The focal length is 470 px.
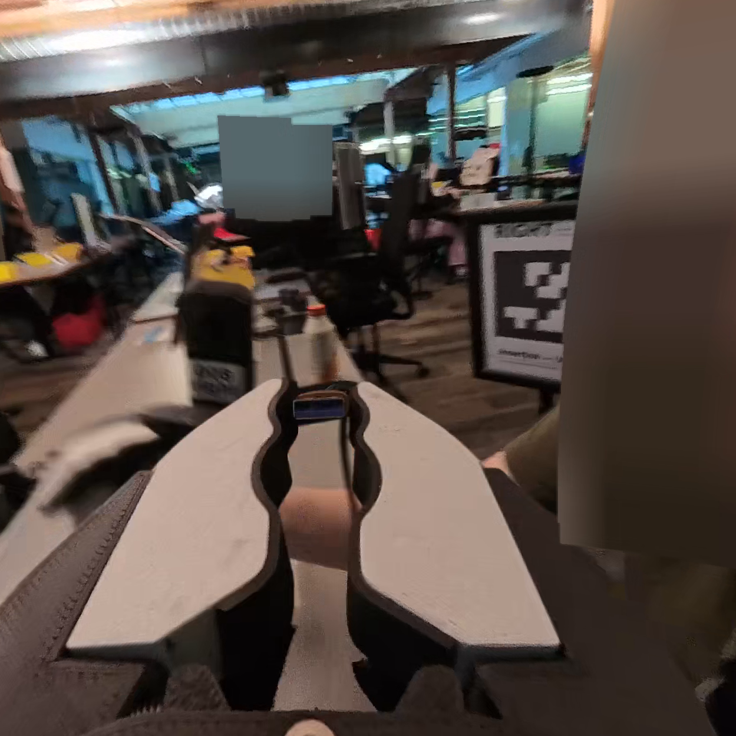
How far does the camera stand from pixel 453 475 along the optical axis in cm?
9.3

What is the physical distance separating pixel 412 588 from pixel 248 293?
0.815 ft

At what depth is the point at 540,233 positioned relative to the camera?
0.787 meters

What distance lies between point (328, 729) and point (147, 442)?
0.713ft

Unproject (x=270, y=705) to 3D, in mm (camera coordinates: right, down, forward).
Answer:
(-82, 285, 363)

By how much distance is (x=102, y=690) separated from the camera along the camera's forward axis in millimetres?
52

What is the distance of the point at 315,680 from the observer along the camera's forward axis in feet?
1.262

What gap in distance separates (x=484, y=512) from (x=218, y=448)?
5.4 centimetres

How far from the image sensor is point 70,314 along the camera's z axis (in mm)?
4191

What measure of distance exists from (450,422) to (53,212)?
154.70 inches

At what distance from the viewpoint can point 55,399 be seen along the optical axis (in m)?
3.099

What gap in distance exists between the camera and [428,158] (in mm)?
4174

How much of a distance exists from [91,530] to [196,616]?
0.027m

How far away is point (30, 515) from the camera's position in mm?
493

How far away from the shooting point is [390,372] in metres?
2.985

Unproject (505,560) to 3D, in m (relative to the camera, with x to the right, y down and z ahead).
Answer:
(0.022, 0.031, 0.075)

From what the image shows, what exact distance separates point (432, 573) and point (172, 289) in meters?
2.697

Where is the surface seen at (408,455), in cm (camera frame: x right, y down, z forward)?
(0.8, 1.9, 9.7)
